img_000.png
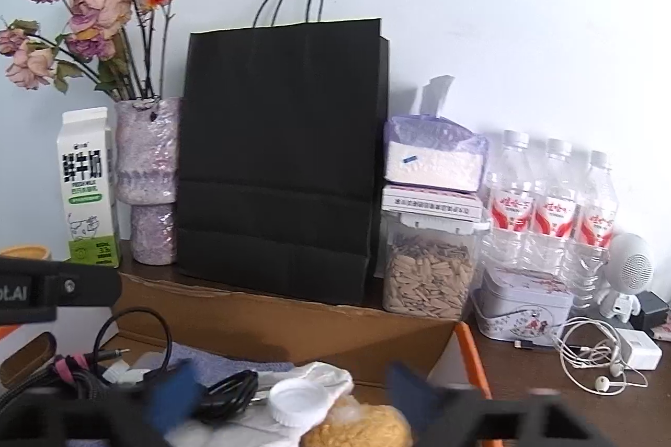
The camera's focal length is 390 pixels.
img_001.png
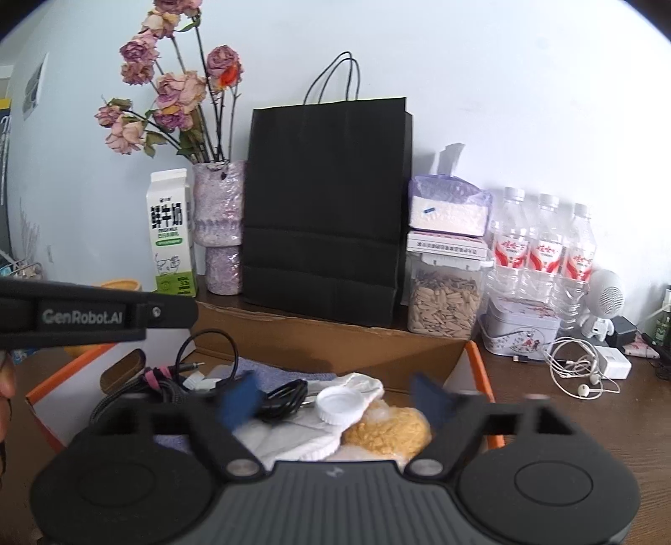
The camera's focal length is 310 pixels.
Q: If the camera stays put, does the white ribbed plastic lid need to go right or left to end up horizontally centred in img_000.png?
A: left
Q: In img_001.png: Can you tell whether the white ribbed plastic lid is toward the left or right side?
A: right
